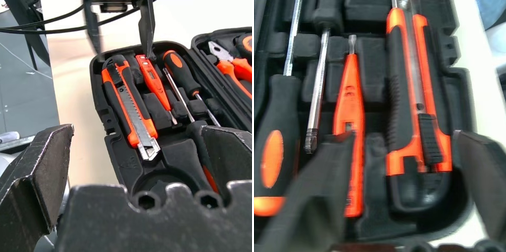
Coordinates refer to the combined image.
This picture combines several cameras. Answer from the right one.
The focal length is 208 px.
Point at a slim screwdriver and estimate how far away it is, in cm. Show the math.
Position in the image: (348, 120)
Opposite edges: (333, 126), (365, 126)
Size in pixels = 365 − 333 = 32 px
Real size ≈ 1.9 cm
Depth = focal length × real size / size in pixels = 208 × 1.9 / 32 = 12.3 cm
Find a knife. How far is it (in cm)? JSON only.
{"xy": [414, 95], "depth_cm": 13.3}
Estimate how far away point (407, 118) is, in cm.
12.6
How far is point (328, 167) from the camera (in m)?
0.07
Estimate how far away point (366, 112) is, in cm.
14.6
